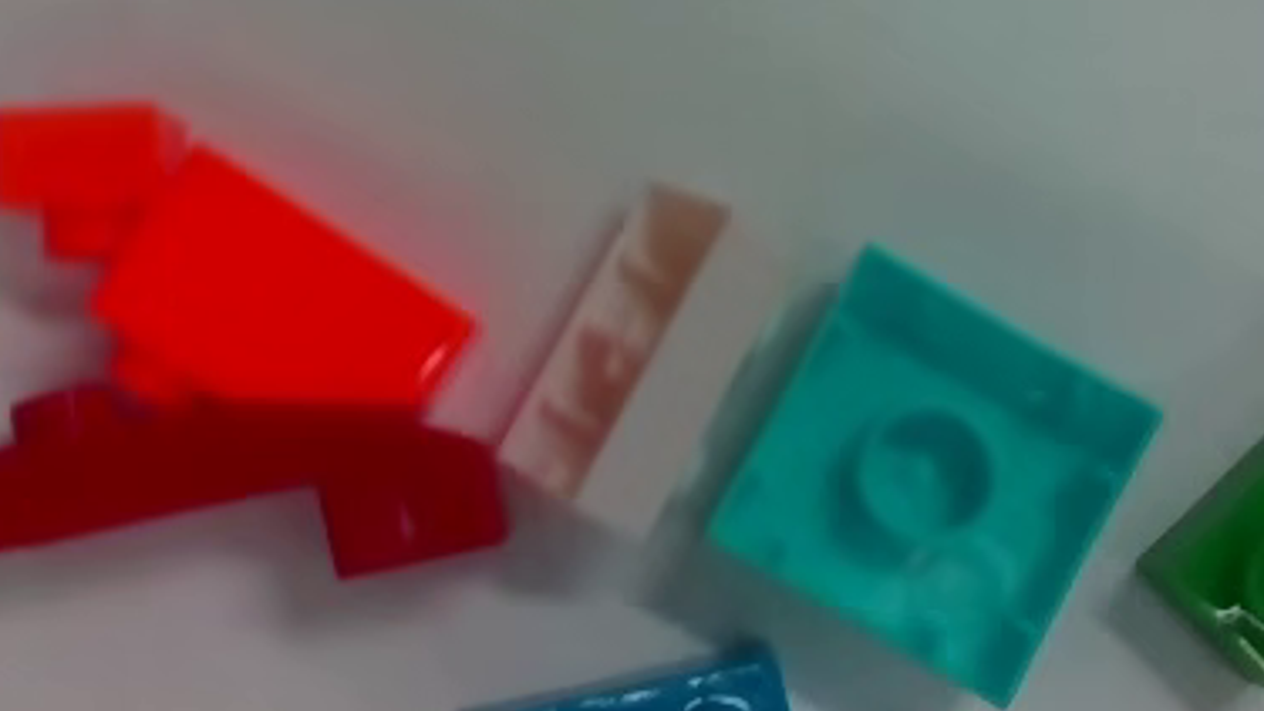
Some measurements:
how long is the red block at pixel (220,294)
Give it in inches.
1.1
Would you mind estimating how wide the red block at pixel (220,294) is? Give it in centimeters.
1.9
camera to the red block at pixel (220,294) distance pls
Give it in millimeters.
189
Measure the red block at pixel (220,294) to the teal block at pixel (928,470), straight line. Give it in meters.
0.068
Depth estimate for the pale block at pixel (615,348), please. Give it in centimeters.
19.6
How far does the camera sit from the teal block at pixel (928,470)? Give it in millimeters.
193
